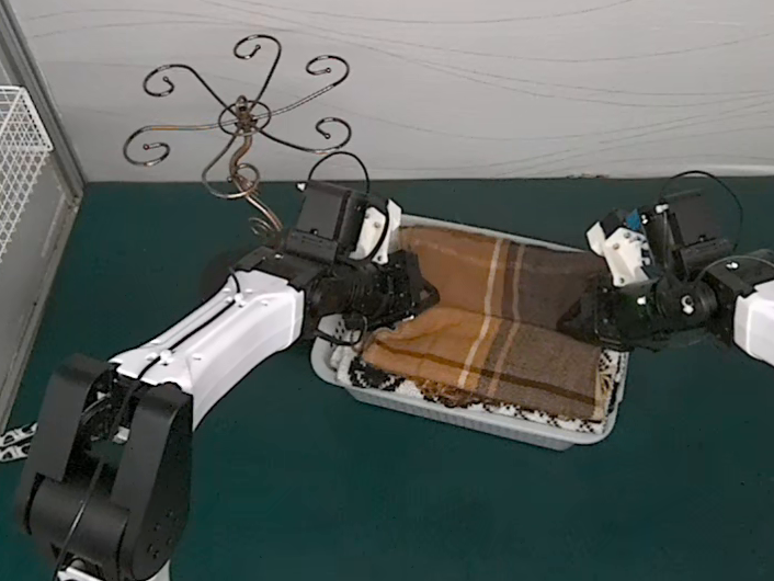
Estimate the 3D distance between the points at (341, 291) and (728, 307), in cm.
33.1
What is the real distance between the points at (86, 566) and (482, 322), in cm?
47.6
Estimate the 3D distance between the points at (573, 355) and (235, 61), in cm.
49.2
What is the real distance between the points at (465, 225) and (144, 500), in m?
0.623
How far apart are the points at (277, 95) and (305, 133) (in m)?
0.073
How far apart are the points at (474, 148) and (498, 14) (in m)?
0.217
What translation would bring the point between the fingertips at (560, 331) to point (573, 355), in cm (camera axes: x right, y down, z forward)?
0.4, 2.0, -5.7
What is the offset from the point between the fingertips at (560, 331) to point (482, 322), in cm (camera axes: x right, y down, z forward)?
-8.9, -1.2, -2.5
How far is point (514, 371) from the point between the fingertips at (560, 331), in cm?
9.8
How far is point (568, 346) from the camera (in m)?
0.856
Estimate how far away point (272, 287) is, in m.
0.661
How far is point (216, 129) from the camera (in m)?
0.844
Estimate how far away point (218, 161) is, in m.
0.807
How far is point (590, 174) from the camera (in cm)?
127.0
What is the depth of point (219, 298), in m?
0.627
